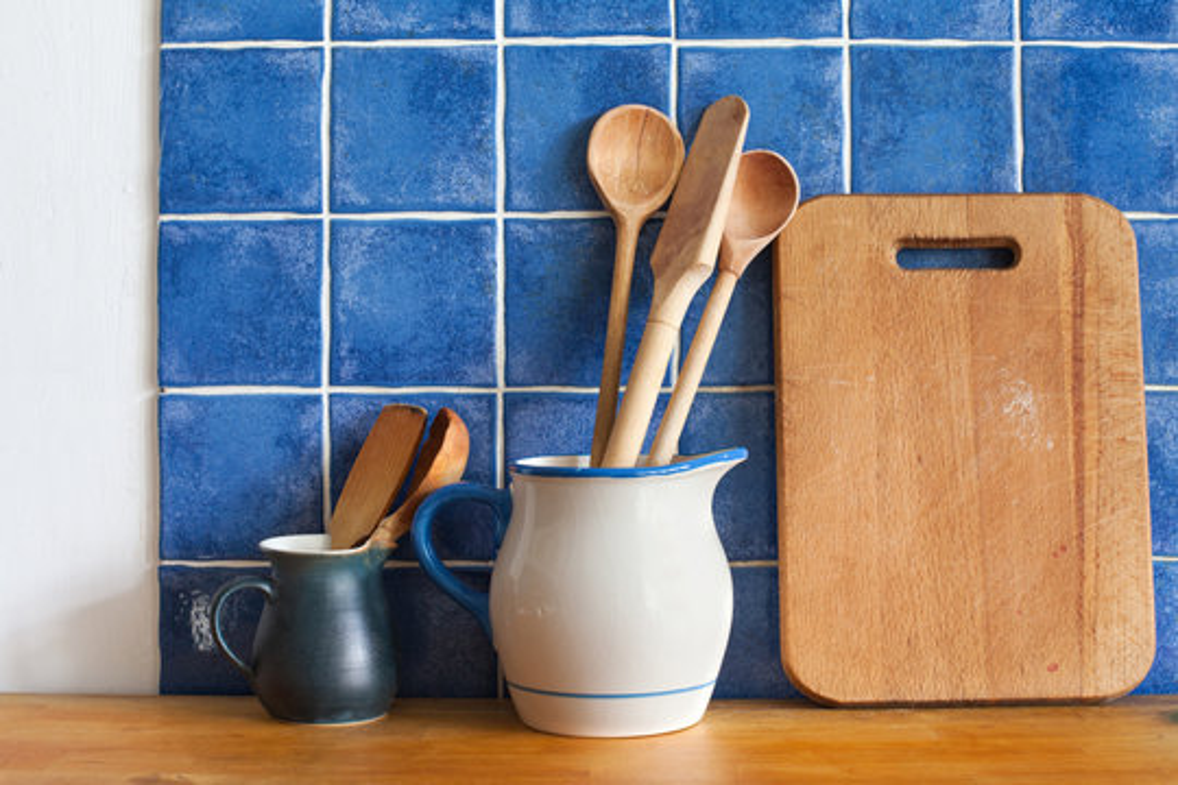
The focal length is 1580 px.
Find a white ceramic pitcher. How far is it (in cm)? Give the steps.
Location: (600, 589)
Edge pixels: (518, 463), (688, 725)
Span in the image = sqrt((688 - 518)^2 + (725 - 463)^2) = 312 px
Actual span: about 17.4 cm
Depth = focal length * actual span / span in the image = 1580 * 17.4 / 312 = 88.1 cm
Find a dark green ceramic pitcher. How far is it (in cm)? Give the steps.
Location: (317, 633)
Edge pixels: (297, 535), (337, 722)
Span in the image = sqrt((337 - 297)^2 + (722 - 535)^2) = 191 px
Actual span: about 11.0 cm
Depth = focal length * actual span / span in the image = 1580 * 11.0 / 191 = 91.0 cm
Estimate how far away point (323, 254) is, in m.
0.983
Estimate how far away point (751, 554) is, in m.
0.975
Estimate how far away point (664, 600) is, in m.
0.871
